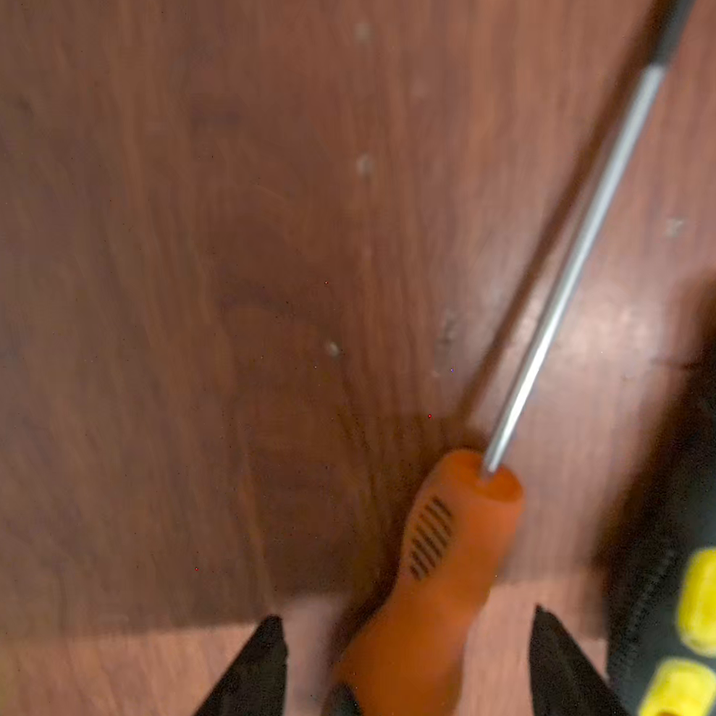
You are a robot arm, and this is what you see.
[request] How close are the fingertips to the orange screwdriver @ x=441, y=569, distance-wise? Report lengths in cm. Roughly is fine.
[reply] 2 cm.
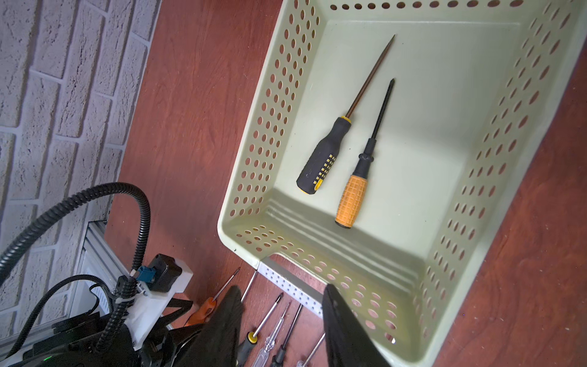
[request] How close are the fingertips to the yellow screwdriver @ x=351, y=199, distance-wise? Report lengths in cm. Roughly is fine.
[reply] 15 cm.
